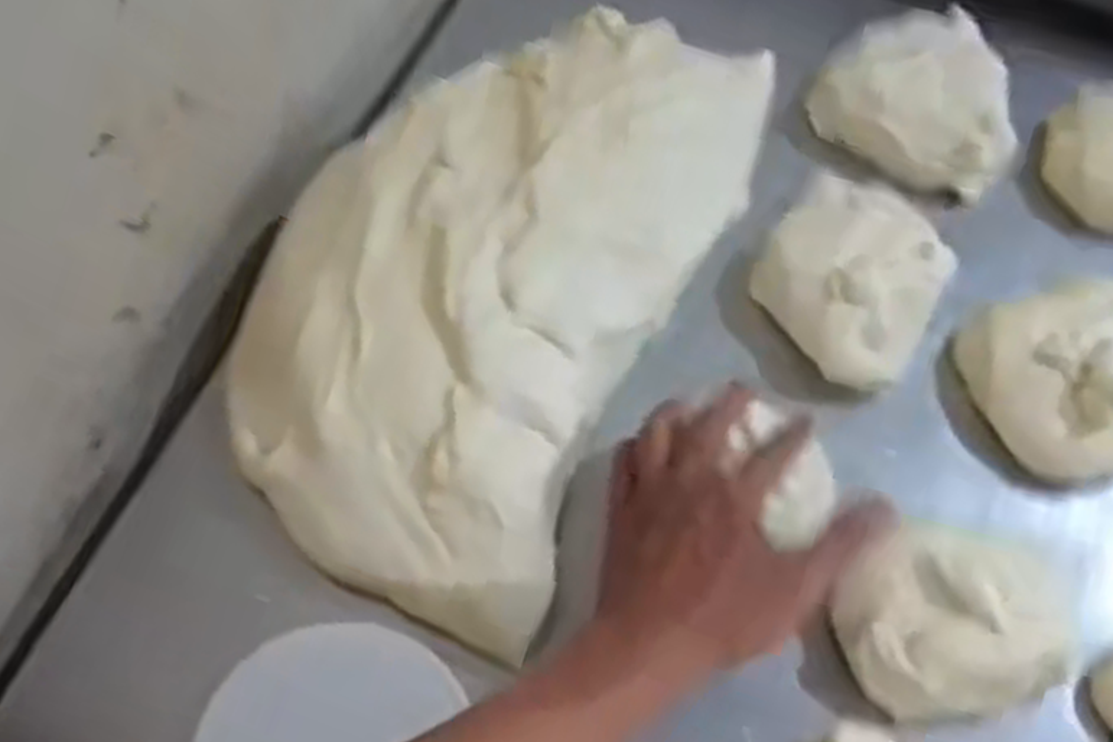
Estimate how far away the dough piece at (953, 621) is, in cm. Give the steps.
Edge pixels: (828, 621), (1078, 621)
Actual span ≈ 12.9 cm
Span in pixels = 1078 - 828 = 250 px
Focal length ≈ 1150 px
Depth = focal length · actual span / span in pixels = 1150 · 12.9 / 250 = 59.3 cm
